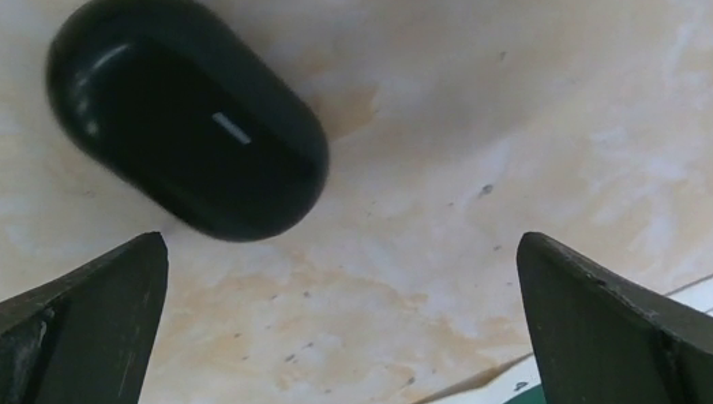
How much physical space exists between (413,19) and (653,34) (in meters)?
0.08

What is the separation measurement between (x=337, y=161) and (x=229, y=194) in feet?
0.13

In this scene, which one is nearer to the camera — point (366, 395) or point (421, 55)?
point (421, 55)

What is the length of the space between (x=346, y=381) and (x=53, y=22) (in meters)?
0.15

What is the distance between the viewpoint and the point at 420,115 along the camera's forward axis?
0.16 m

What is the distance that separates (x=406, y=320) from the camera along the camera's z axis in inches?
8.07

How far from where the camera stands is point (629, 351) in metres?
0.09

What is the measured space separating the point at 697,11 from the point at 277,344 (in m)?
0.16

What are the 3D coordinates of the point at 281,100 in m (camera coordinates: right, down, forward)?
(-0.016, -0.022, 0.127)

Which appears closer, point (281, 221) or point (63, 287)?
point (63, 287)

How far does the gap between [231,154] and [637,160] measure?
5.61 inches

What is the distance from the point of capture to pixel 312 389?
0.689 ft

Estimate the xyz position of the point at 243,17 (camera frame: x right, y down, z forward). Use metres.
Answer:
(-0.026, -0.042, 0.131)

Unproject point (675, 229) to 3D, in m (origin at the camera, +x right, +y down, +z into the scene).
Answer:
(0.123, 0.011, 0.226)

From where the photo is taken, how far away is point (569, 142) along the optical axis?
0.602ft

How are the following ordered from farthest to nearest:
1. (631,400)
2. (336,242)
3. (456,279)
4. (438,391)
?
(438,391), (456,279), (336,242), (631,400)

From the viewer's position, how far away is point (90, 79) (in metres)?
0.11

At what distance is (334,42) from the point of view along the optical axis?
141 millimetres

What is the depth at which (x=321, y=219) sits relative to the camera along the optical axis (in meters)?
0.17

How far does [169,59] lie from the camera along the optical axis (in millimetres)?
110

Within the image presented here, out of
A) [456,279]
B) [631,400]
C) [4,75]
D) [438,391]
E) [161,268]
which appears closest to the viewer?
[631,400]

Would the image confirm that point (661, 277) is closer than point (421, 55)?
No
